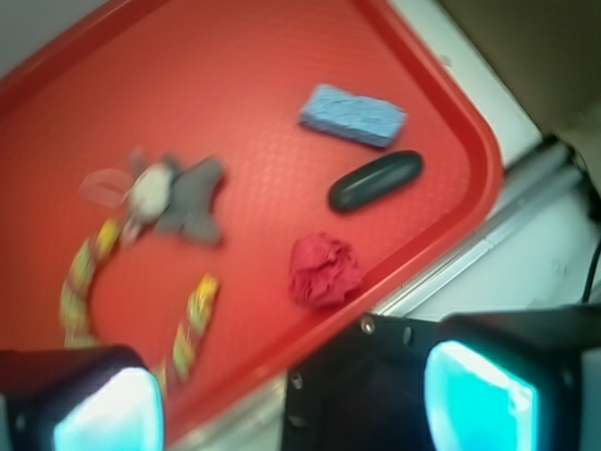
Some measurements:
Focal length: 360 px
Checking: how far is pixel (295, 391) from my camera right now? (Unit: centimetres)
24.3 cm

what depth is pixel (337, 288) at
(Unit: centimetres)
22.9 cm

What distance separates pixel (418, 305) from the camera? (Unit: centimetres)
27.0 cm

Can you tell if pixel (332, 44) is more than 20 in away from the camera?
no

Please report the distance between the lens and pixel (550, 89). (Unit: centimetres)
26.0 cm

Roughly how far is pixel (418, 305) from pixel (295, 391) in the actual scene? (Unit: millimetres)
110 mm

